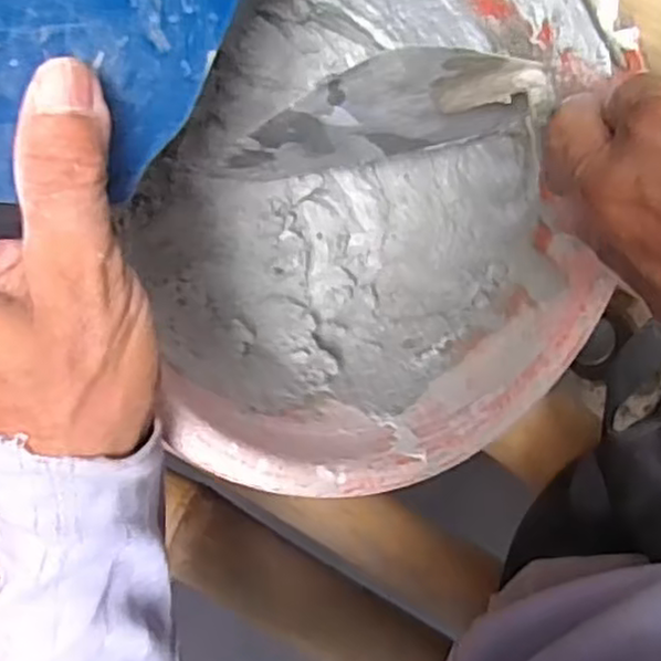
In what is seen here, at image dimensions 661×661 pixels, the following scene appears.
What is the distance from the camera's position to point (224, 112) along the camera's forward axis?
387 mm

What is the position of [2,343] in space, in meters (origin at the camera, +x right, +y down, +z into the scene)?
(-0.084, 0.003, 0.204)

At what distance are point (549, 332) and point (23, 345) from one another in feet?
0.72

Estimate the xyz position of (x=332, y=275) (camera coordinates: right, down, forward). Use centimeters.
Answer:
(0.2, -3.0, 42.4)

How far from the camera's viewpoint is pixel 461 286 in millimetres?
385

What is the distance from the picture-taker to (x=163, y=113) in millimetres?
247

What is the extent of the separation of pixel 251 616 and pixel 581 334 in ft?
0.98

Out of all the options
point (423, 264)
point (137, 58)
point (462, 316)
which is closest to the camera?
point (137, 58)

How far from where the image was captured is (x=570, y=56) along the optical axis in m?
0.32

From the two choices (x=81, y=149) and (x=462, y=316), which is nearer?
(x=81, y=149)

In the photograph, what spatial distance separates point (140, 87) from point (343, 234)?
19.8 centimetres

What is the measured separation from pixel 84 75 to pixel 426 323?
21.8 centimetres

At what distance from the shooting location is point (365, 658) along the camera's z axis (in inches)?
19.64

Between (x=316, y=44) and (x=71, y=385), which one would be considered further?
(x=316, y=44)

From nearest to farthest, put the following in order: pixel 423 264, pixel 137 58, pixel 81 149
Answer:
pixel 81 149
pixel 137 58
pixel 423 264

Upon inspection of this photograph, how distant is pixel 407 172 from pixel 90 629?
0.909 feet

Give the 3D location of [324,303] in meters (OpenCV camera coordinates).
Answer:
(-0.003, -0.015, 0.419)

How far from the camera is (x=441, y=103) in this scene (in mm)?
313

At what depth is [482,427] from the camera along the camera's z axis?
0.32 meters

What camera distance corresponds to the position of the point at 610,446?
376 millimetres

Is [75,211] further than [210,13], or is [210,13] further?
[210,13]

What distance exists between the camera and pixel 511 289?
1.196ft

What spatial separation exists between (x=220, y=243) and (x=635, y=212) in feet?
0.78
